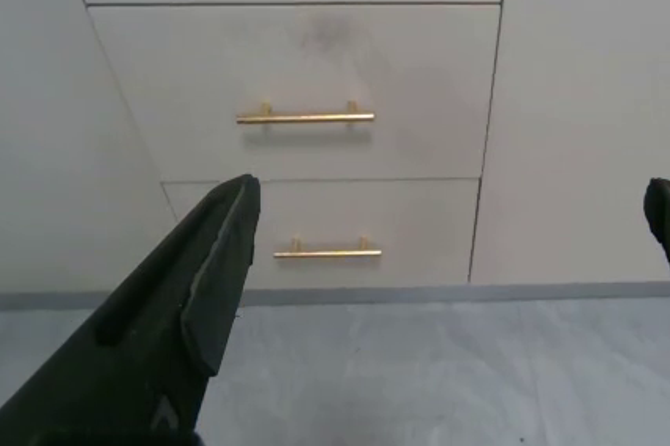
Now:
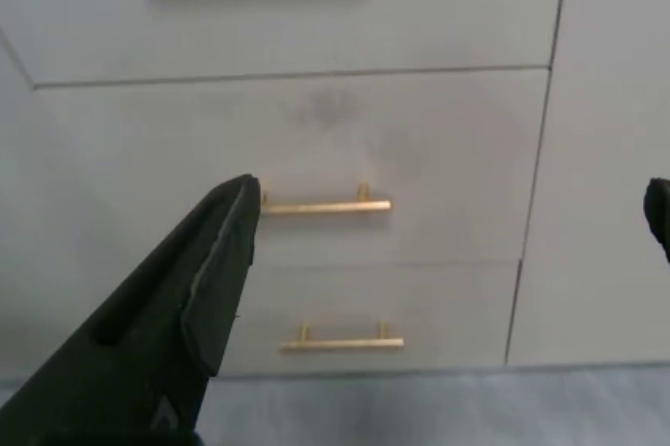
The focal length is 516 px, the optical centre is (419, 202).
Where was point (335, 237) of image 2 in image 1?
[326, 152]
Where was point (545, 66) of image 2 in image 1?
[497, 3]
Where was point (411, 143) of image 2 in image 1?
[392, 65]
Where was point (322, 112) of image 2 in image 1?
[321, 35]
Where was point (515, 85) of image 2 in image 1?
[473, 17]
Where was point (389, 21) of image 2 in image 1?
out of view
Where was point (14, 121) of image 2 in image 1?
[70, 34]
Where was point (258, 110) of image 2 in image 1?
[270, 31]
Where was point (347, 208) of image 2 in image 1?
[338, 120]
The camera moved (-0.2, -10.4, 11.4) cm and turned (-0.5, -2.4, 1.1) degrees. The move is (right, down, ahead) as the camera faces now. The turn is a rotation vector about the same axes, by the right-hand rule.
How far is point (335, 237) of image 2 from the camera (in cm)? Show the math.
Same point in image 1: (326, 152)
Lens distortion: small
Corrected for the turn = (326, 152) rotated by (0.5, 2.4, -1.1) degrees = (347, 149)
Parallax in y = 149 - 237 = -88 px
Pixels from centre = 149 - 202 = -53 px
Depth = (focal length × move down - pixels from centre × move ahead) / parallax = (516 × (-10.4) - (-53) × 11.4) / (-88) = (-5366.4 - (-604.2)) / (-88) = -4762.2 / (-88) = 54.1 cm
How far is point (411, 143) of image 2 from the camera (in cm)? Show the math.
Same point in image 1: (392, 65)
Lens distortion: small
Corrected for the turn = (392, 65) rotated by (0.5, 2.4, -1.1) degrees = (411, 61)
Parallax in y = 61 - 143 = -82 px
Pixels from centre = 61 - 202 = -141 px
Depth = (focal length × move down - pixels from centre × move ahead) / parallax = (516 × (-10.4) - (-141) × 11.4) / (-82) = (-5366.4 - (-1607.4)) / (-82) = -3759 / (-82) = 45.8 cm
